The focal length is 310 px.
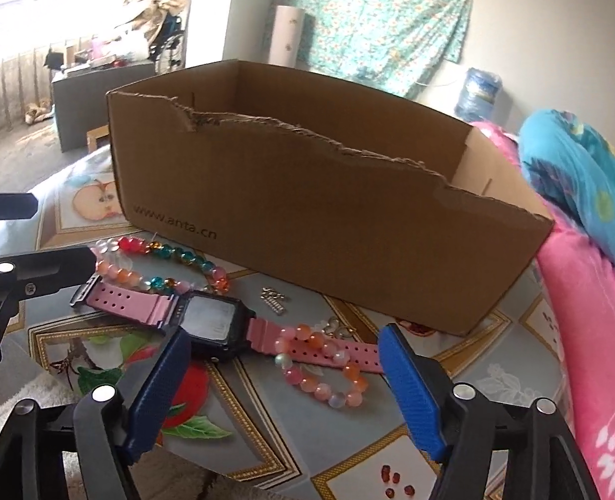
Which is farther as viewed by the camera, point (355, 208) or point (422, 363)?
point (355, 208)

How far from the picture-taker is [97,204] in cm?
21.1

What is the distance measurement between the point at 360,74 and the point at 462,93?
695 millimetres

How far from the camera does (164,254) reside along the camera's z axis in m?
0.18

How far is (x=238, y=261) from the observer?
19.0cm

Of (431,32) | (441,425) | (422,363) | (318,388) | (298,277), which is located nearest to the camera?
(441,425)

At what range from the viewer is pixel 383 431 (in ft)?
0.42

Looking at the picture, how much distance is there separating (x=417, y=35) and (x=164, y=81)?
206.5cm

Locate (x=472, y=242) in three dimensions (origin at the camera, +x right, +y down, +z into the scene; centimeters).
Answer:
(8.2, -0.4, 13.9)

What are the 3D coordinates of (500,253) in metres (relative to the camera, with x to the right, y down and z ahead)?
(0.100, 0.001, 0.137)

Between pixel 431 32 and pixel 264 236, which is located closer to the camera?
pixel 264 236

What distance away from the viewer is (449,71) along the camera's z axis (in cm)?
164.8

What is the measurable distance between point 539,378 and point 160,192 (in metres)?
0.29

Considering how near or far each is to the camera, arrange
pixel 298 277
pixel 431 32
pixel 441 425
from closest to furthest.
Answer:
1. pixel 441 425
2. pixel 298 277
3. pixel 431 32

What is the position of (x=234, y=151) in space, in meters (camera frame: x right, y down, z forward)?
(-0.035, -0.048, 0.141)

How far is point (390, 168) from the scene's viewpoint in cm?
12.7

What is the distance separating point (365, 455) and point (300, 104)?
27.3cm

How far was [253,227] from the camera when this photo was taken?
0.554 ft

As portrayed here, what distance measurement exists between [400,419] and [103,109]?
63.89 inches

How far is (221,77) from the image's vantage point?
0.25 meters

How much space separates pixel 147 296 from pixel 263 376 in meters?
0.07

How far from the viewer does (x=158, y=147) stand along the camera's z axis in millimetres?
151

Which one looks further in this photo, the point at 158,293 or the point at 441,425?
the point at 158,293
